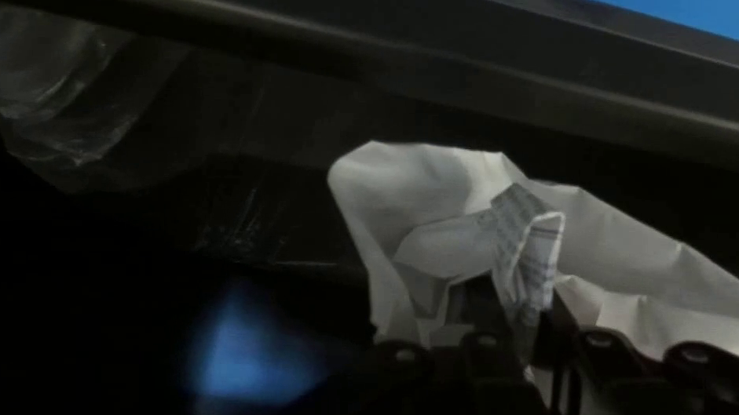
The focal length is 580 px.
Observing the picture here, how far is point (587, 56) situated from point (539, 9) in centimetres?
1.5

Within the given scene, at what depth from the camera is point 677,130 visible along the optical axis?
0.431 ft

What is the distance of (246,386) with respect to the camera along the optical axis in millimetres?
624

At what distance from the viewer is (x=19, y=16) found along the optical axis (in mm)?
211

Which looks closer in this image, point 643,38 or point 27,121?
point 643,38

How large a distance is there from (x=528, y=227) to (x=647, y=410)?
0.192 feet

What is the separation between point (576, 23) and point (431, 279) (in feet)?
0.249

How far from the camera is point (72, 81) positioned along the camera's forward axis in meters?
0.258

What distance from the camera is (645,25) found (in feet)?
0.433

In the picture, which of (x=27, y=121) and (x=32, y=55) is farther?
(x=27, y=121)

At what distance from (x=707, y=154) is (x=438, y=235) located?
7.3cm

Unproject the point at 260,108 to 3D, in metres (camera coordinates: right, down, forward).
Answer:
(-0.096, -0.088, 0.525)

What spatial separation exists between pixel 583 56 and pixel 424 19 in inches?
1.44

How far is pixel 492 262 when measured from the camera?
0.157 meters

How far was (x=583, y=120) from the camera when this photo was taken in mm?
134

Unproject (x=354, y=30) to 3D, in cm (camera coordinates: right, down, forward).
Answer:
(-0.3, -3.8, 12.6)

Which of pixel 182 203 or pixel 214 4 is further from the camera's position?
pixel 182 203

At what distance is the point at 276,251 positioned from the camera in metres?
0.510

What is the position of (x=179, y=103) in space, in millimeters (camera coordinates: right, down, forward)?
(-111, -61, 350)

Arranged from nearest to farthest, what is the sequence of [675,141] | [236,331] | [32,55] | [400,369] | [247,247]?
[400,369]
[675,141]
[32,55]
[247,247]
[236,331]

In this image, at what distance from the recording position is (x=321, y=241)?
0.513 metres

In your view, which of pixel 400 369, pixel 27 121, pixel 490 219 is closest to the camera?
pixel 400 369

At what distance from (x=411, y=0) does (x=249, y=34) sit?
0.036 m
